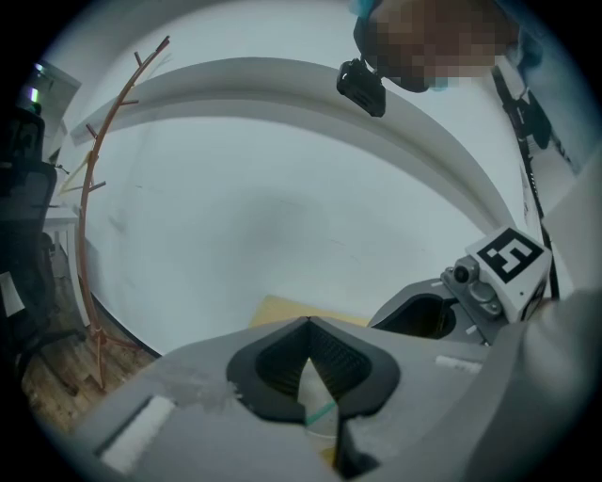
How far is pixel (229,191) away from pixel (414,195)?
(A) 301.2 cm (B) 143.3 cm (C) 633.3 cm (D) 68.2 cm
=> D
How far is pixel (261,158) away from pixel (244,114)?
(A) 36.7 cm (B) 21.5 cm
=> B
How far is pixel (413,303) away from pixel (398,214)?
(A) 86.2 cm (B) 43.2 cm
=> B
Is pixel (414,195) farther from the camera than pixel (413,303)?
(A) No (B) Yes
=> B
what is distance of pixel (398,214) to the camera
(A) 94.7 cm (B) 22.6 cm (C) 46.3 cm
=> C
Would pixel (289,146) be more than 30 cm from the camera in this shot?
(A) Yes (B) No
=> A
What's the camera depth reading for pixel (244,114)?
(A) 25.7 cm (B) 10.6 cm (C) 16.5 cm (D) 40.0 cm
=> D
